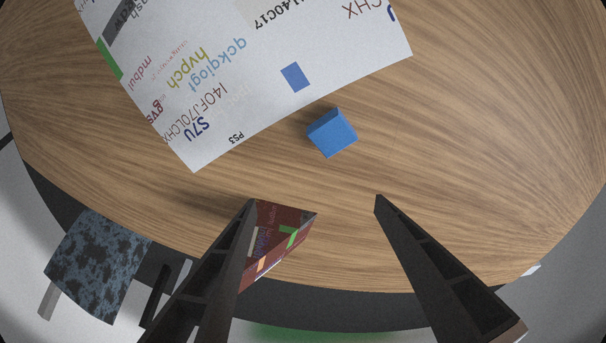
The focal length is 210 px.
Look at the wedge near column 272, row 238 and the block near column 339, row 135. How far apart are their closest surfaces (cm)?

7.2

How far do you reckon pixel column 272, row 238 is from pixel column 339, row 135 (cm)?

10.0

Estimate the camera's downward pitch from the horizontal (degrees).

53

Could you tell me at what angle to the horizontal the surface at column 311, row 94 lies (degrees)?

0

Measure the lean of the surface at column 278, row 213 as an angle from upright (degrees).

0

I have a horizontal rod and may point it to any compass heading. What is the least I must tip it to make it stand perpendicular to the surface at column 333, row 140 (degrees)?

90

